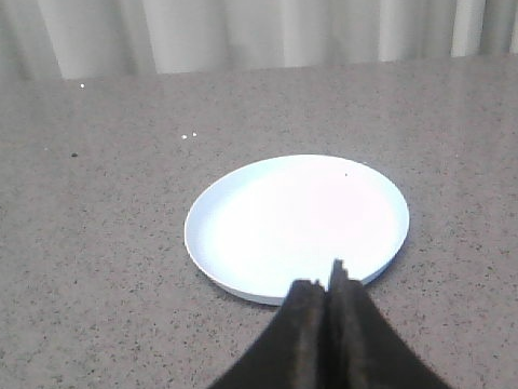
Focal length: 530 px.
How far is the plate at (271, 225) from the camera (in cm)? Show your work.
Physical size ~ 18.1 cm
Edges: (189, 252), (404, 199)
Size in pixels = sqrt((404 - 189)**2 + (252 - 199)**2) = 221 px
Distance from the camera = focal length * physical size / size in pixels = 530 * 18.1 / 221 = 43.4 cm
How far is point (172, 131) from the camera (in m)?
0.606
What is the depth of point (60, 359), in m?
0.356
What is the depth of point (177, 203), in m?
0.494
